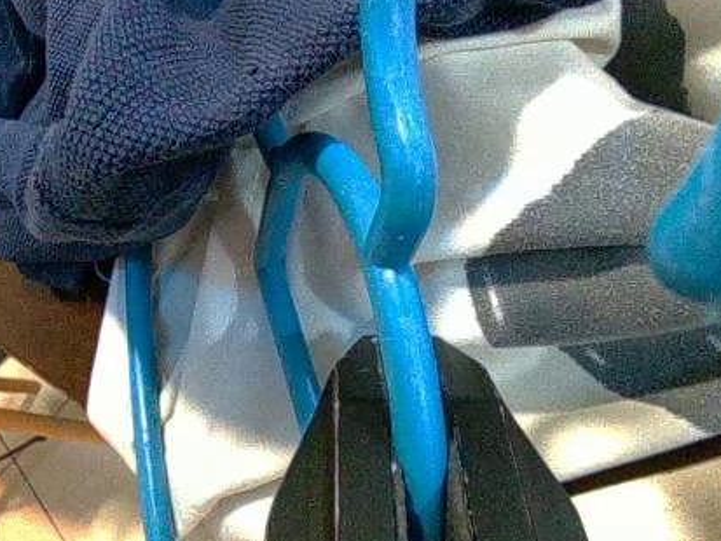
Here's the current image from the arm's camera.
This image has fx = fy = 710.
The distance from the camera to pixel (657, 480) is six inches.
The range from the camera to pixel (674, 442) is five inches.
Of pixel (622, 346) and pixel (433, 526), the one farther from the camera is pixel (622, 346).
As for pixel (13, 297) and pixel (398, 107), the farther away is pixel (13, 297).
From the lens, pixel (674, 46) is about six inches away.
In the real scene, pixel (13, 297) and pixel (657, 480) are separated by eight inches, point to point.
